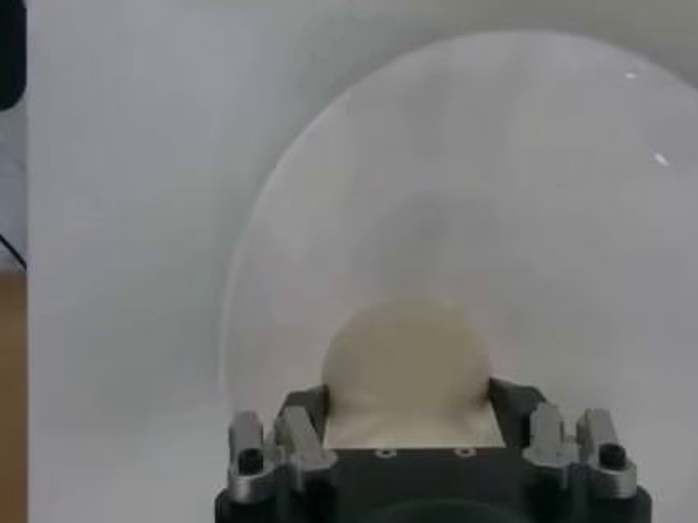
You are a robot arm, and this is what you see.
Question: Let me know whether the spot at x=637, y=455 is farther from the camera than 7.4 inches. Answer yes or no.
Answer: Yes

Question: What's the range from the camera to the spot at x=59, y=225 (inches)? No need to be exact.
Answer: 11 inches

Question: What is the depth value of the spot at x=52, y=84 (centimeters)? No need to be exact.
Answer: 28 centimeters

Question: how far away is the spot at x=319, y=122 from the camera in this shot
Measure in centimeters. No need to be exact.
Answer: 26 centimeters

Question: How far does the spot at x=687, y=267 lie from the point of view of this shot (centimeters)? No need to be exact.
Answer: 29 centimeters

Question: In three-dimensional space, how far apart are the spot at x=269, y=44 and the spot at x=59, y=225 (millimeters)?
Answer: 139 millimeters

